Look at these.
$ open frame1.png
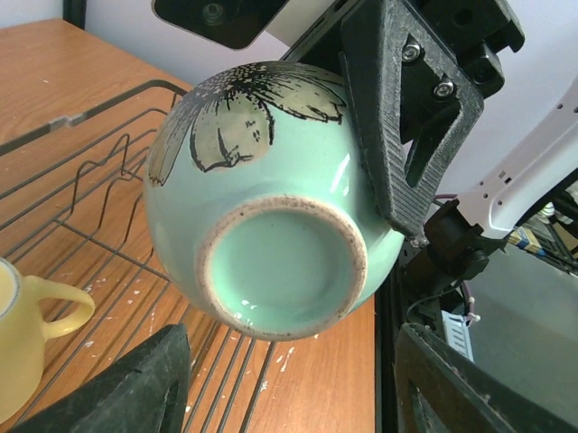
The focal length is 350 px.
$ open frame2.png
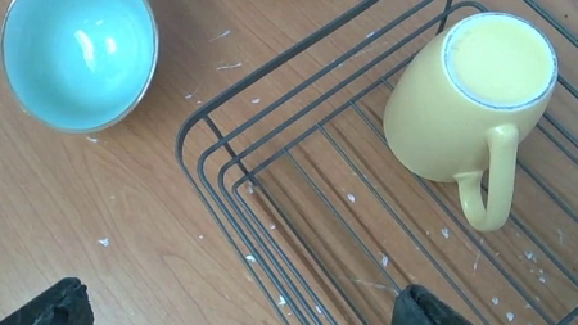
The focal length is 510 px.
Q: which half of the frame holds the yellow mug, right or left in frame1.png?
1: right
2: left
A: 2: left
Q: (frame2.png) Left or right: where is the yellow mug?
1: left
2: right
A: 2: right
